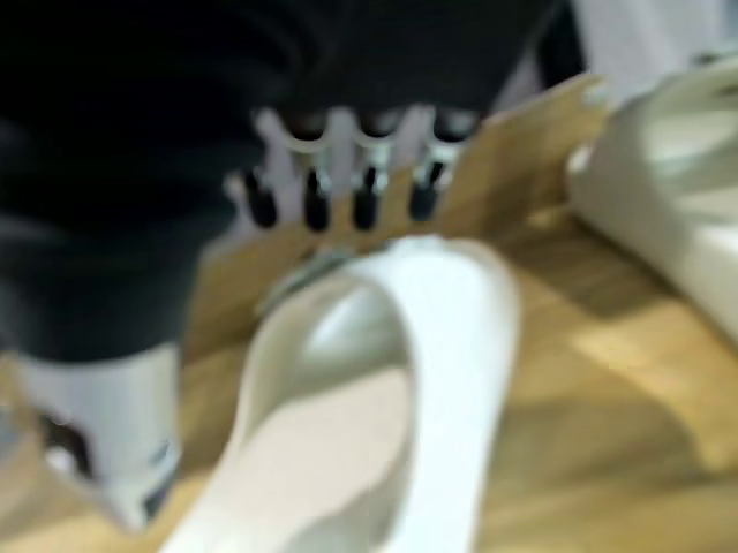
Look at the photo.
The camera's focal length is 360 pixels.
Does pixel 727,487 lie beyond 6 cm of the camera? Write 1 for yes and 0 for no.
1

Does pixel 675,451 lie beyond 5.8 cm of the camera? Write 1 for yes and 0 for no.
1

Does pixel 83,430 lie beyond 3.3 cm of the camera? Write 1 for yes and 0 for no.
1

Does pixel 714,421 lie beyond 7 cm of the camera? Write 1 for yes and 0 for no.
1

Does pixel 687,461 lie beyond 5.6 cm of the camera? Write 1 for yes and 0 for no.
1

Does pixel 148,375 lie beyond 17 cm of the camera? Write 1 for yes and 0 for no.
0

